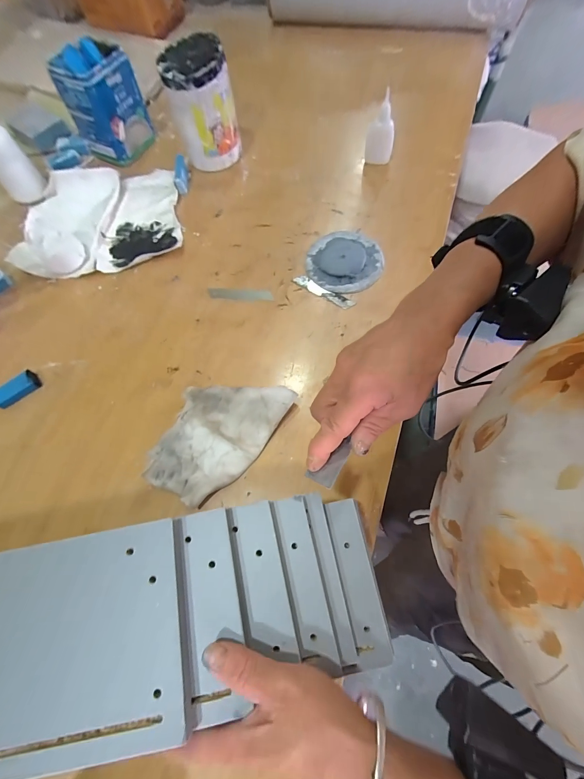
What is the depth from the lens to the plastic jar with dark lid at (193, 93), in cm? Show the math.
Edge pixels: (183, 37), (225, 169)
Actual size parallel to the image plane ≈ 22.7 cm
Size in the image = √((225 - 183)² + (169 - 37)²) = 139 px
Focal length ≈ 310 px
Depth = focal length × actual size / size in the image = 310 × 22.7 / 139 = 50.6 cm
